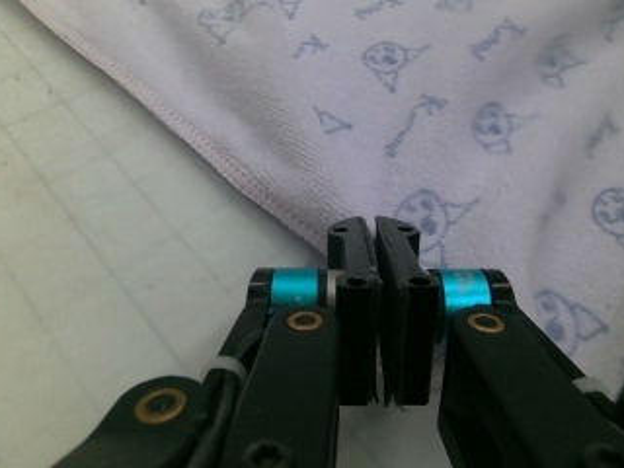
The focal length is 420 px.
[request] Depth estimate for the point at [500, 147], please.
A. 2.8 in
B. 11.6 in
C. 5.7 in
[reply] C
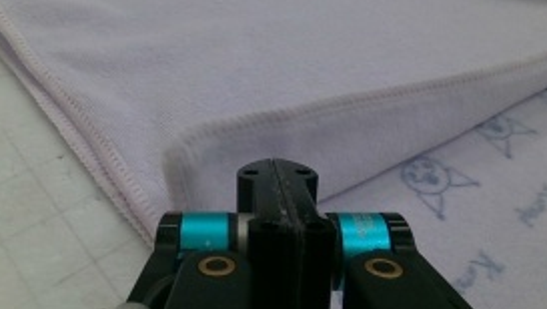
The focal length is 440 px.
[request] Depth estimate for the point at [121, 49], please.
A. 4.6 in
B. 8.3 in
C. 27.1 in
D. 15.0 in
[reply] B
